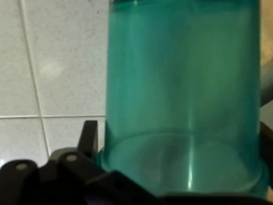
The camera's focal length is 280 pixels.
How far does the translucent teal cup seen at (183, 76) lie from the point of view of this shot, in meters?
0.125 m

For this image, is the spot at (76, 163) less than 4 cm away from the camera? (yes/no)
No

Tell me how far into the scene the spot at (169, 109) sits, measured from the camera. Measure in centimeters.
12.8 cm

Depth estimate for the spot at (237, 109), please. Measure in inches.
5.2 in

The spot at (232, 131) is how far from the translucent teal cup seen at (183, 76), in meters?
0.035 m

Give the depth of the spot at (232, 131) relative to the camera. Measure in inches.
5.2 in

